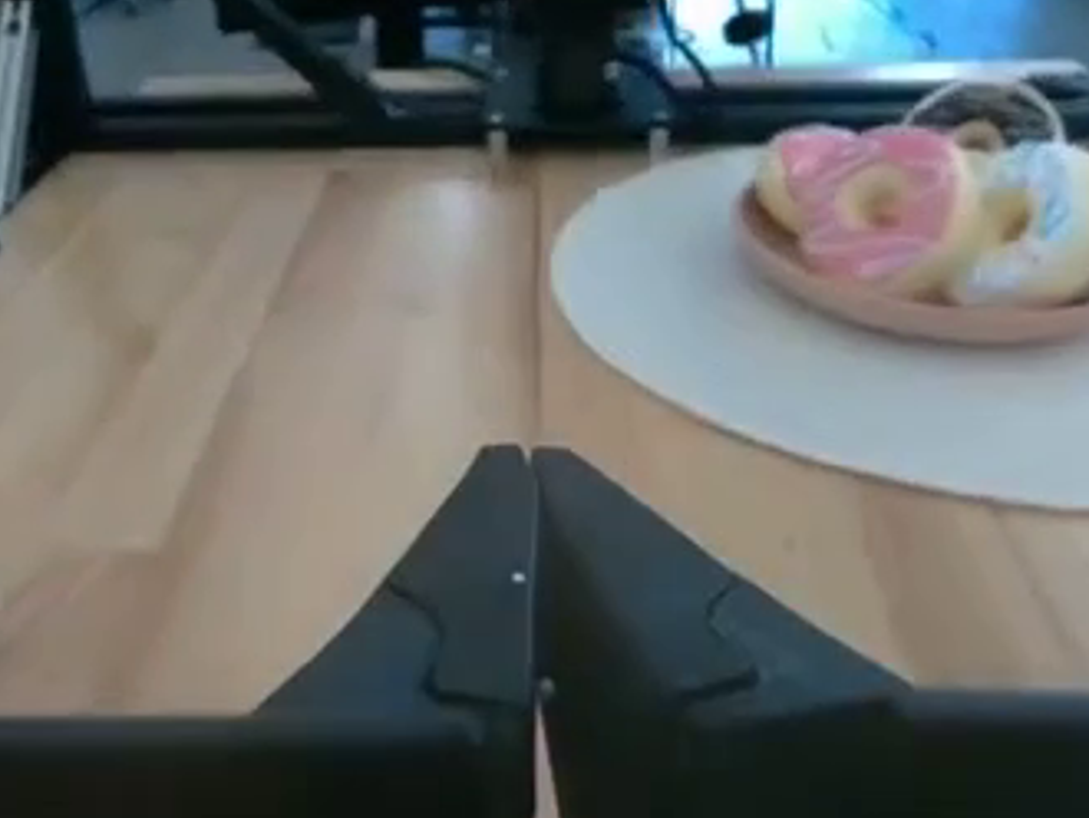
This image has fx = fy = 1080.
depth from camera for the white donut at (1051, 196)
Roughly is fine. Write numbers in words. forty-five centimetres
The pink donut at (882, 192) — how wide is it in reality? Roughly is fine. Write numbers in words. eight centimetres
